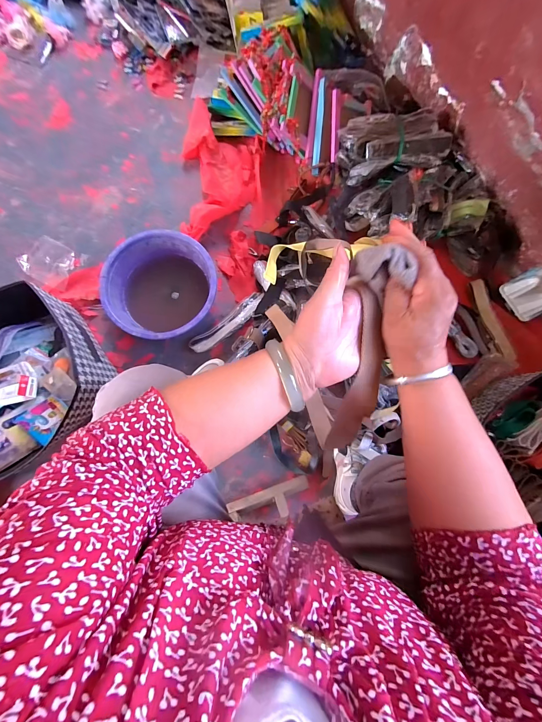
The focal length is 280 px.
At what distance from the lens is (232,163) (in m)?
0.944

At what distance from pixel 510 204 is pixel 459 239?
0.487 feet

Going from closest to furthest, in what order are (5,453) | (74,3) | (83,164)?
1. (5,453)
2. (83,164)
3. (74,3)

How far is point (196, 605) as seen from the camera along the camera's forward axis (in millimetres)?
189

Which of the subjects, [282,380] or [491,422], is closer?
[282,380]

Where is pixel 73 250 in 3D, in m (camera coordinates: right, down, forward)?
(-0.592, -0.330, 0.848)

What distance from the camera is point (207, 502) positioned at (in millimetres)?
398

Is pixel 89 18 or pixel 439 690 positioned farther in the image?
pixel 89 18

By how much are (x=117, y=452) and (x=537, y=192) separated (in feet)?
3.668

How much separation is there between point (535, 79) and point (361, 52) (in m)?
0.657

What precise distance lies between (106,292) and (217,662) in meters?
0.777

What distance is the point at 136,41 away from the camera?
973mm

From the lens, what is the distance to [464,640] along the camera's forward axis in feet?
0.703

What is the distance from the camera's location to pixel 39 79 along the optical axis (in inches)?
37.79

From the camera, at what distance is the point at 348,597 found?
22.7 cm

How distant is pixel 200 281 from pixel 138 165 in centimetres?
48.4

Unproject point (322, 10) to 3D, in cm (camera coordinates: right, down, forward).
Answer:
(17.2, -116.4, 94.1)

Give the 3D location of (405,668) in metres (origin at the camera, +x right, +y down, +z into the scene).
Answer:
(0.082, 0.189, 0.174)

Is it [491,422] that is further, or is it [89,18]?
[89,18]

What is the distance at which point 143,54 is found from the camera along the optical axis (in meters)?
0.980

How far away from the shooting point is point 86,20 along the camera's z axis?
1.001m

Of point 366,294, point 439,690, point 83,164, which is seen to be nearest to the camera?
point 439,690
